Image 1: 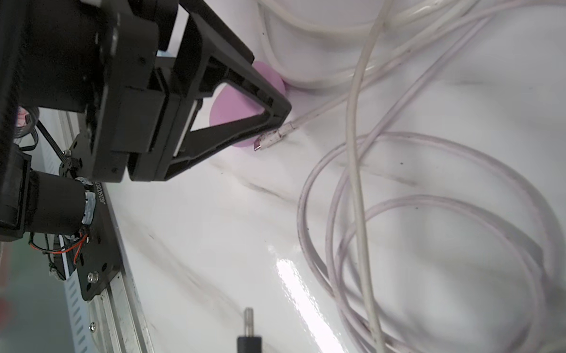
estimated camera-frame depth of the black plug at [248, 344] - 8.4 cm
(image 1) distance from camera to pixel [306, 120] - 21.2 cm
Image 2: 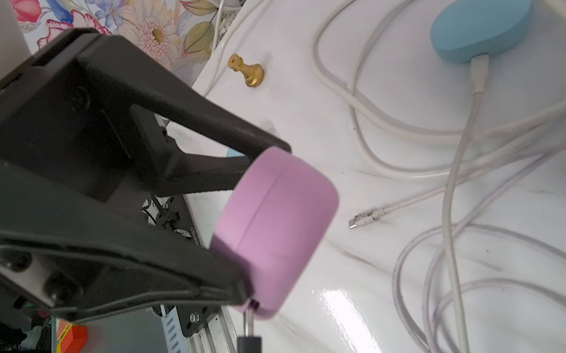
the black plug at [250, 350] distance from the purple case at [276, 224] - 3.2 cm
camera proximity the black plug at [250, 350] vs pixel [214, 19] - the black plug at [250, 350]
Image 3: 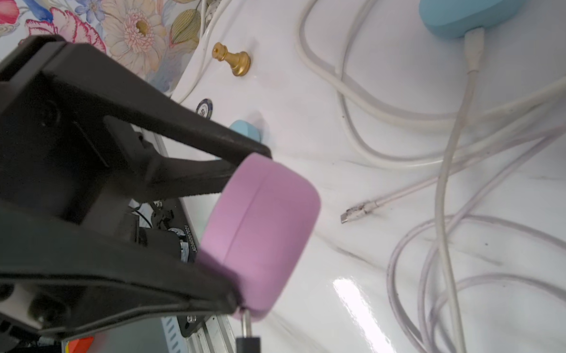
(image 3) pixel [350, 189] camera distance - 28.4 cm
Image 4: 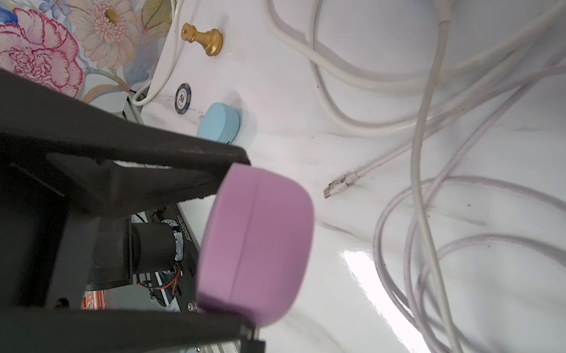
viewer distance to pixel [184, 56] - 45.6 cm
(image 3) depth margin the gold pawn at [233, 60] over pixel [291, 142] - 6.5 cm
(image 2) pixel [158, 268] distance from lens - 8.2 cm
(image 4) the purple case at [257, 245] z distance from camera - 7.7 cm
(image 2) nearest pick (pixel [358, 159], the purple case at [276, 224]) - the purple case at [276, 224]
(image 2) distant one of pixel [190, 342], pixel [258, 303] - pixel [190, 342]
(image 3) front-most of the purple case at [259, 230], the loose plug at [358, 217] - the purple case
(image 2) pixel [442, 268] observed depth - 24.5 cm
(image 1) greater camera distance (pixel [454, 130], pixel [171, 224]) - pixel [171, 224]
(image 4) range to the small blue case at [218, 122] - 34.5 cm
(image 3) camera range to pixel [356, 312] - 25.5 cm
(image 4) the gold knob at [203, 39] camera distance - 38.3 cm
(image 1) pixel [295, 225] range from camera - 20.6 cm
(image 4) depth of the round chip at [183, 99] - 44.5 cm
